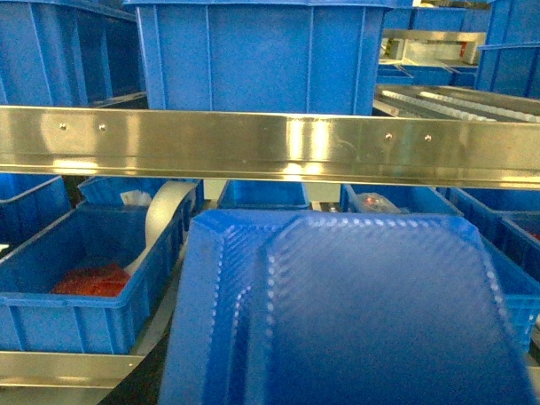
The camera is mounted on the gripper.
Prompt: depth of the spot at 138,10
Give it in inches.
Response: 18.3

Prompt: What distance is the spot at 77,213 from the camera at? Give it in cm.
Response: 113.2

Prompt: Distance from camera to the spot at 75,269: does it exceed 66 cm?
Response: Yes.

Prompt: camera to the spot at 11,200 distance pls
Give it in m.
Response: 1.173

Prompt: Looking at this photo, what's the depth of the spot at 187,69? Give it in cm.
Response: 49.0

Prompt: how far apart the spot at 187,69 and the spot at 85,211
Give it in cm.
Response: 82.3

